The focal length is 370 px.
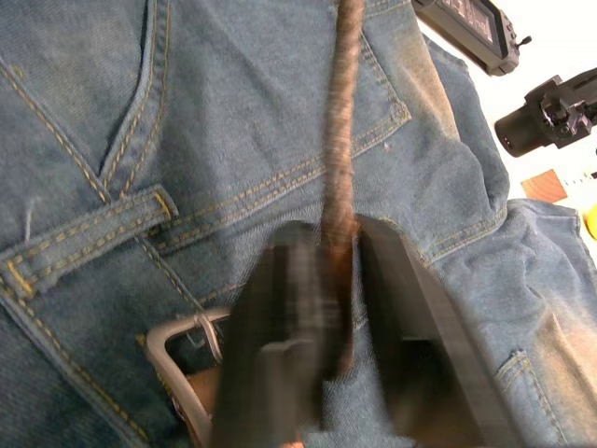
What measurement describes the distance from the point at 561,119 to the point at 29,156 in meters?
0.439

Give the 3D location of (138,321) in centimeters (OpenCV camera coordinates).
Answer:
(-5.2, 3.3, 11.7)

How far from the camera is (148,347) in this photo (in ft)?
0.361

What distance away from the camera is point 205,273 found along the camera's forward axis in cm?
13.9

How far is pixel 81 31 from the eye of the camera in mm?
140

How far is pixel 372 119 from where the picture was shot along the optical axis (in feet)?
0.806

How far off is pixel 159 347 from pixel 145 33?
13.5 cm

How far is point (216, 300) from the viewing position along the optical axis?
138 mm

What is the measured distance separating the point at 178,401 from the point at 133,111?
10.7 centimetres

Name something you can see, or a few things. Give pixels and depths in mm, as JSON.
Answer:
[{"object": "buckle", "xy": [184, 350], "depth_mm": 122}]

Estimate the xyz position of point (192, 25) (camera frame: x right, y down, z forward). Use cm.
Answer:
(-5.4, -9.8, 18.2)

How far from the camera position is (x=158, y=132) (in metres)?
0.147

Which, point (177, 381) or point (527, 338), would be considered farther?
point (527, 338)

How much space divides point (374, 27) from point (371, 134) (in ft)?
0.312

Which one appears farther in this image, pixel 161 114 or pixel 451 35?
pixel 451 35

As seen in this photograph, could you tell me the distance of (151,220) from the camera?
0.131 metres

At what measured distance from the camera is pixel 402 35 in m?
0.289

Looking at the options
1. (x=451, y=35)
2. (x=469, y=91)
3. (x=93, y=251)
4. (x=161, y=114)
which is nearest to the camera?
(x=93, y=251)
